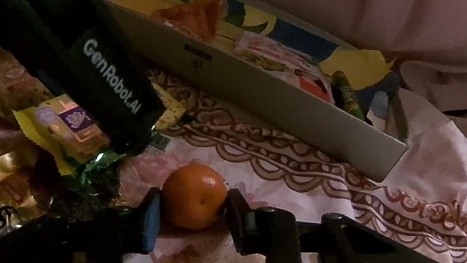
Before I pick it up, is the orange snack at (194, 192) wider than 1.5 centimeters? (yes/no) yes
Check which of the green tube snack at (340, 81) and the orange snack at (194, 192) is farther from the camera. the green tube snack
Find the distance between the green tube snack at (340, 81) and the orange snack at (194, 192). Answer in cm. 23.5 centimeters
